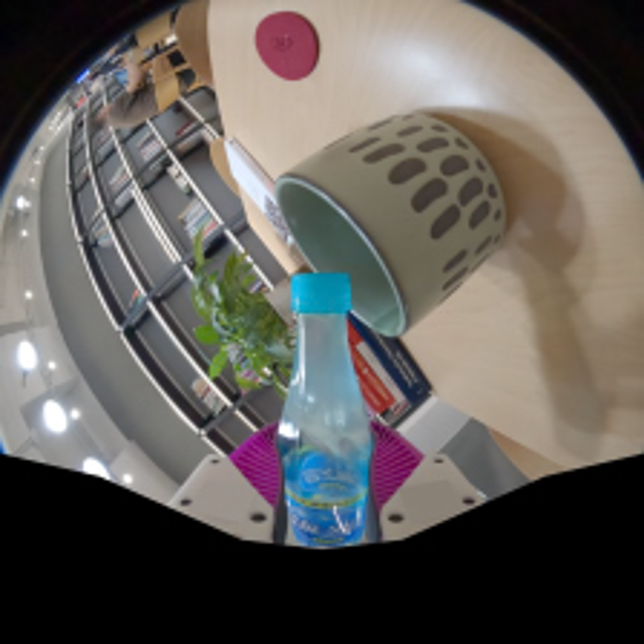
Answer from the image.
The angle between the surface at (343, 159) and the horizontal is 85°.
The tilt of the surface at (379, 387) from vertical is 10°.
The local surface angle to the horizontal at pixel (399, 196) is 87°.
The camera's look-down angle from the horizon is 5°.
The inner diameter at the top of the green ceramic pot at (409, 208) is 9 cm.
